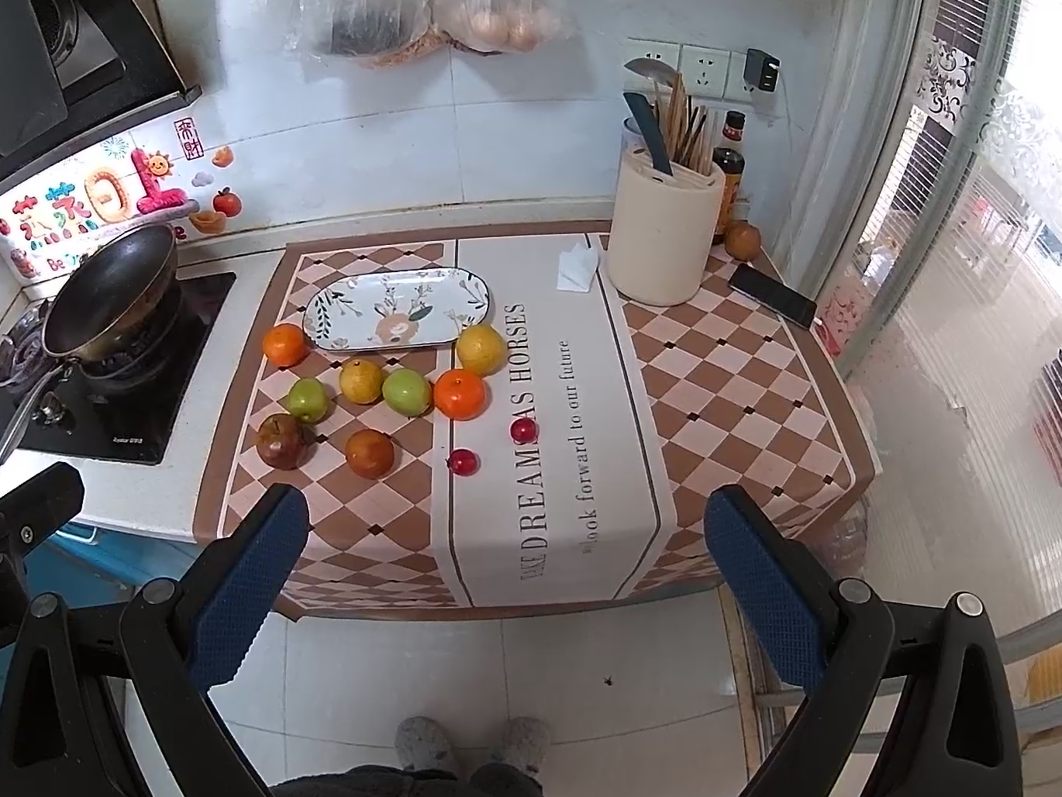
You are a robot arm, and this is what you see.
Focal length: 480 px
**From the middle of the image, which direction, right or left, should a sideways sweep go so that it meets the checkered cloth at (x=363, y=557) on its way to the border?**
left

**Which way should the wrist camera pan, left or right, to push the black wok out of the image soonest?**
right

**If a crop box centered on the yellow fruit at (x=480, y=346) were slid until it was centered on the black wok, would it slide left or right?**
left

